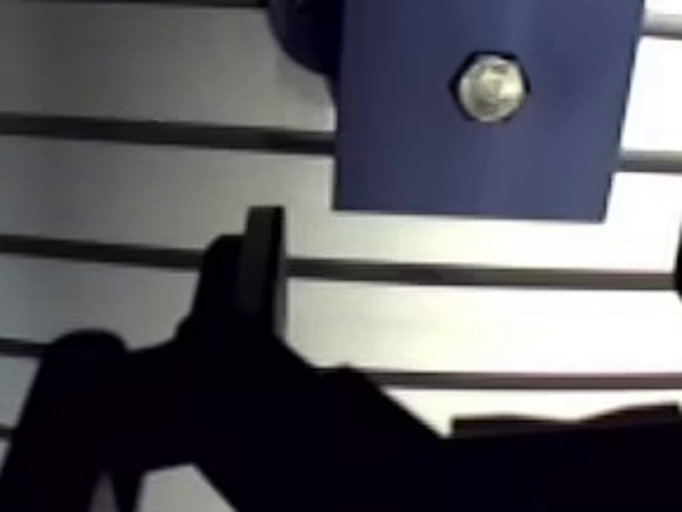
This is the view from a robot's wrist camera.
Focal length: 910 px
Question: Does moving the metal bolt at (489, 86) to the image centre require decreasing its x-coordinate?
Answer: Yes.

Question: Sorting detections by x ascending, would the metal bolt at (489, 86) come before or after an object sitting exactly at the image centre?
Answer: After.

